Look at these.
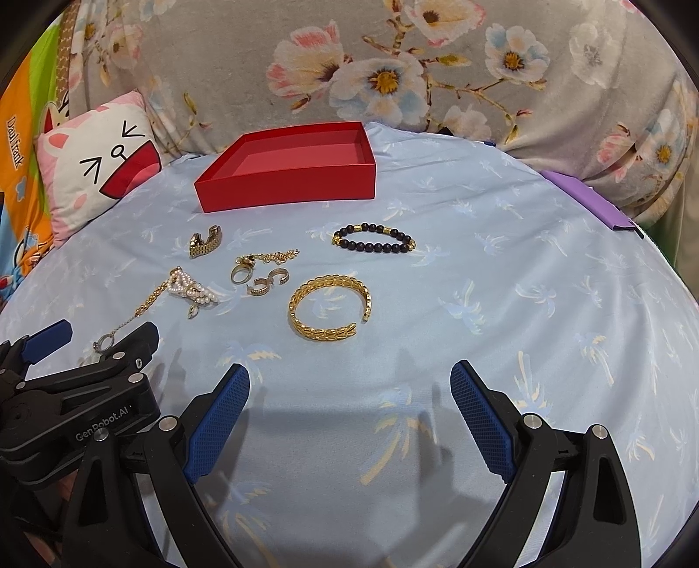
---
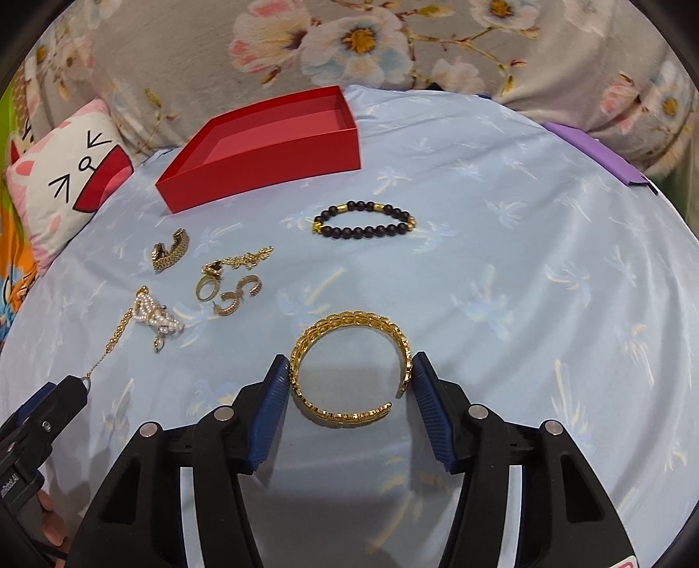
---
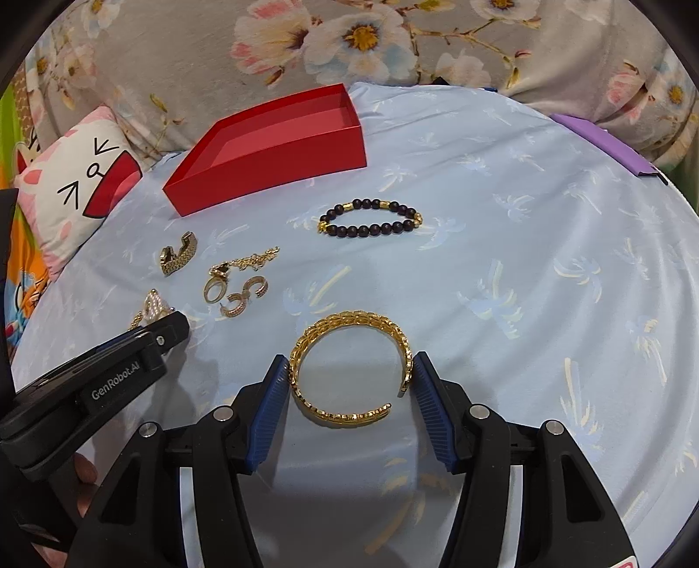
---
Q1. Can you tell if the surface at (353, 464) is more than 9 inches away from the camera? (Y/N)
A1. N

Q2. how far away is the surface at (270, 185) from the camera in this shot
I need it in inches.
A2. 10.8 inches

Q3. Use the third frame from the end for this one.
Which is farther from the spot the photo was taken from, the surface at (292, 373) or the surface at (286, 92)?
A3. the surface at (286, 92)

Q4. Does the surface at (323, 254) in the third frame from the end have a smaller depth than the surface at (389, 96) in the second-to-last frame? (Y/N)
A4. Y

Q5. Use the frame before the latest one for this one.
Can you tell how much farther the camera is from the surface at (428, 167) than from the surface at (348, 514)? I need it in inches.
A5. 7.0 inches

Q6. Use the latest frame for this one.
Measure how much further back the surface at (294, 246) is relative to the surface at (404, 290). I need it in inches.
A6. 1.8 inches

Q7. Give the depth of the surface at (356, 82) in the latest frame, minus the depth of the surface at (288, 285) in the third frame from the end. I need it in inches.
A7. 8.6 inches

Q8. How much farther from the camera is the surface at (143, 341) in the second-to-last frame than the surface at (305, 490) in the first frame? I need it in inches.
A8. 1.9 inches

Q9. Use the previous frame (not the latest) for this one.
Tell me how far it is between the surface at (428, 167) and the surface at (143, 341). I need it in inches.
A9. 12.3 inches

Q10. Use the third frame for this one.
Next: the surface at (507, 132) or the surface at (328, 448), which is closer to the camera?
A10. the surface at (328, 448)

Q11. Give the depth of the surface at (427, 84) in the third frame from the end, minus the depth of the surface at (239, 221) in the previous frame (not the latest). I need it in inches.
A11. 8.6 inches

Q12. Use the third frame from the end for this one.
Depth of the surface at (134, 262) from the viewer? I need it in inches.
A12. 9.8 inches

